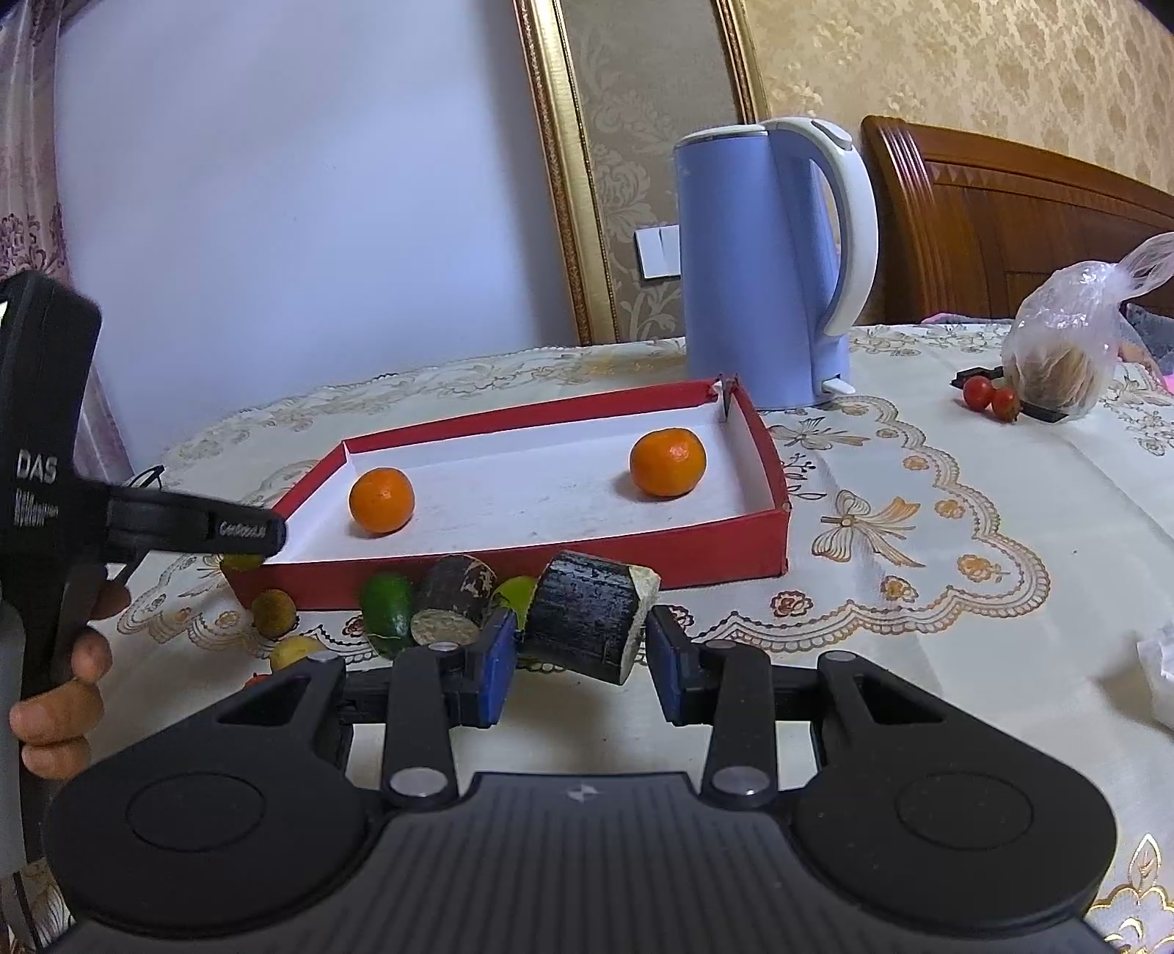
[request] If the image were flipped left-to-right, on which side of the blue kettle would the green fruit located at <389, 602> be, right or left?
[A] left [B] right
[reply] B
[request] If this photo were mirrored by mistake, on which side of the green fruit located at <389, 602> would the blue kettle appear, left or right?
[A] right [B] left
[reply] B
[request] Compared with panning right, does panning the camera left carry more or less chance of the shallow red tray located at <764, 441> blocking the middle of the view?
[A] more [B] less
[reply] B
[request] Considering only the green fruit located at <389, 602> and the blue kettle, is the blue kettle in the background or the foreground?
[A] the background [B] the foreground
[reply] A
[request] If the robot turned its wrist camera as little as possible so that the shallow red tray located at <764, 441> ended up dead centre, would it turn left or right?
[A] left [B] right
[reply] B
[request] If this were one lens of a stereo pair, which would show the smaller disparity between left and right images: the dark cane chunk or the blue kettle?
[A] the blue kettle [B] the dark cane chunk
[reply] A
